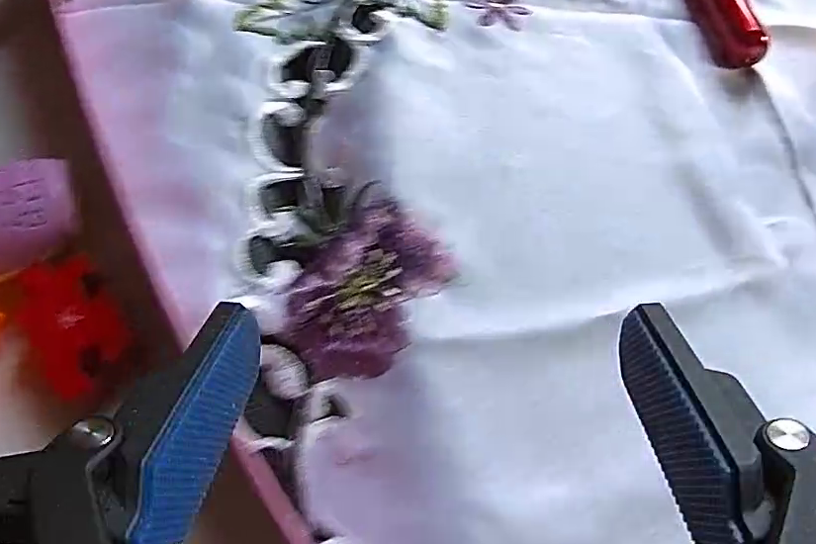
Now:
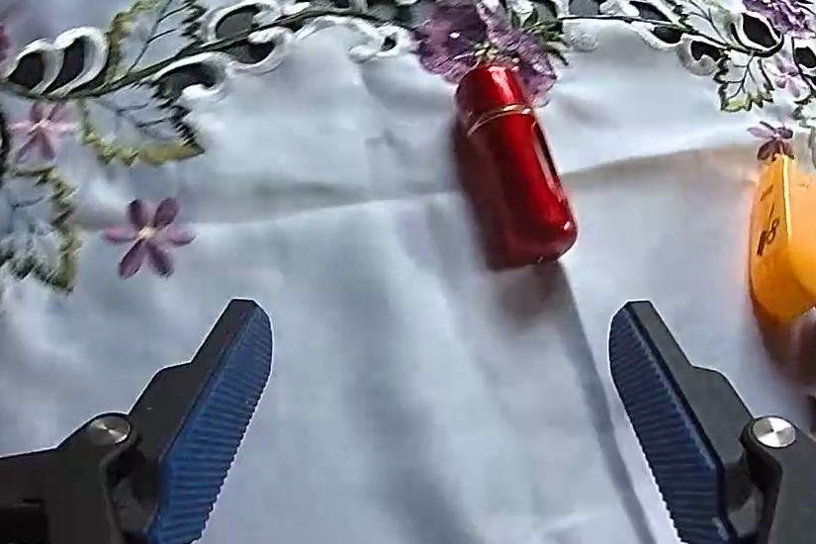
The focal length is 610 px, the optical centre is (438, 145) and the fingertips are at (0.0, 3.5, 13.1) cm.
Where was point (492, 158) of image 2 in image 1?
out of view
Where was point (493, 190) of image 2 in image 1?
[715, 17]
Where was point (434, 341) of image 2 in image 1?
[687, 95]
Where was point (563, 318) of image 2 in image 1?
[762, 100]
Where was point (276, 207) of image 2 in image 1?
[579, 6]
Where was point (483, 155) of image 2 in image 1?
[707, 0]
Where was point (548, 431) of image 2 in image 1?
[762, 163]
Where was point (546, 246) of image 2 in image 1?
[752, 50]
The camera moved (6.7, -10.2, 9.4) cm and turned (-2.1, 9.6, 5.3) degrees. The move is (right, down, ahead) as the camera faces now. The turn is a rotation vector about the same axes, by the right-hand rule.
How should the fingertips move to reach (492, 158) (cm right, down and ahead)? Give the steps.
In image 1: out of view, so can't triangulate
Estimated depth ≈ 20.5 cm
Right of the camera = (x - centre x) × depth / focal length = (492 - 438) × 20.5 / 610 = 1.8 cm
Down from the camera = (y - centre y) × depth / focal length = (158 - 145) × 20.5 / 610 = 0.4 cm
Offset = (right, down, depth) - fingertips = (1.8, 0.4, 20.5) - (0.0, 3.5, 13.1) = (1.8, -3.1, 7.4) cm
Is that point where the fingertips would close? no
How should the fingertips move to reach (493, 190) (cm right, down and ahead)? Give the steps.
In image 1: (715, 17)
Lens distortion: too large to triangulate
Estimated depth ≈ 20.3 cm
Right of the camera = (x - centre x) × depth / focal length = (493 - 438) × 20.3 / 610 = 1.8 cm
Down from the camera = (y - centre y) × depth / focal length = (190 - 145) × 20.3 / 610 = 1.5 cm
Offset = (right, down, depth) - fingertips = (1.8, 1.5, 20.3) - (0.0, 3.5, 13.1) = (1.8, -2.0, 7.2) cm
Is that point where the fingertips would close? no
